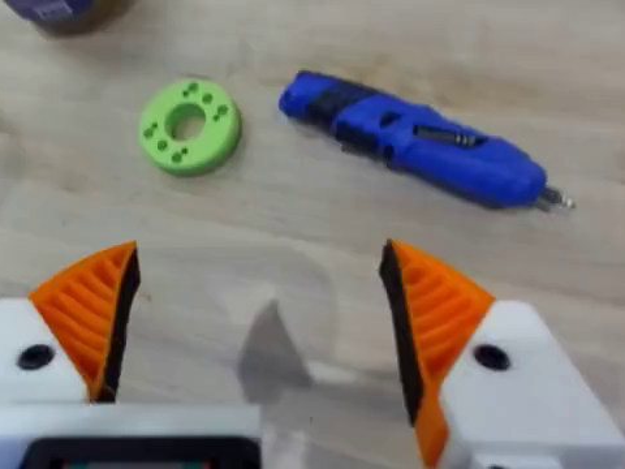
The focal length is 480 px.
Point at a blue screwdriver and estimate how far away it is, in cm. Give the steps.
Location: (395, 129)
Edge pixels: (287, 88), (573, 202)
Size in the image = √((573 - 287)² + (202 - 88)²) = 308 px
Physical size ≈ 23.1 cm
Depth = focal length × physical size / size in the image = 480 × 23.1 / 308 = 36.0 cm
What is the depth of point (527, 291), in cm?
34.3
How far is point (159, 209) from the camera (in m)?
0.421
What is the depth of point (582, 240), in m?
0.345
